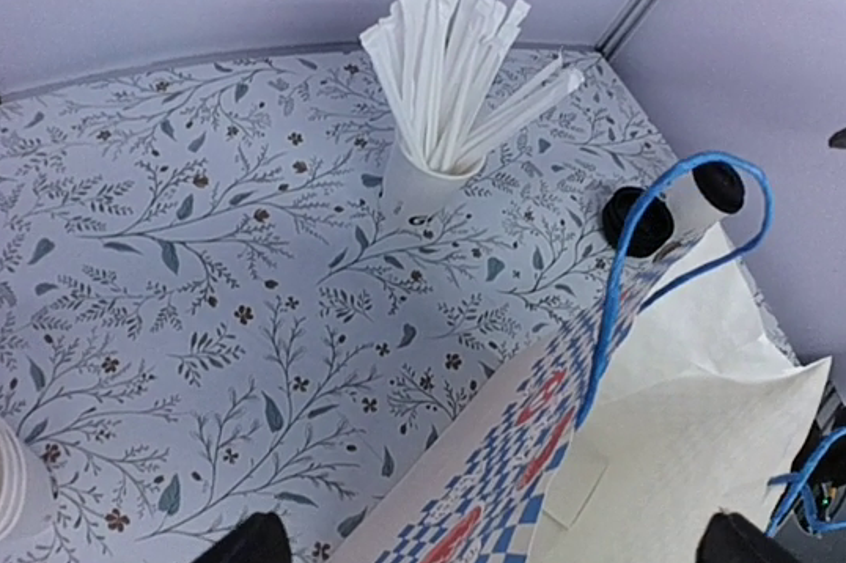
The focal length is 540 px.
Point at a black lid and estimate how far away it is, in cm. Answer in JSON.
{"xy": [720, 183], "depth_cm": 65.3}
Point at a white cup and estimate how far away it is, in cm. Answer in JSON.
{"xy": [415, 191], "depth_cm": 48.2}
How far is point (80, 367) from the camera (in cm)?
34.4
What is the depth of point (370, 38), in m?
0.321
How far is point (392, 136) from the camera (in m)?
0.601
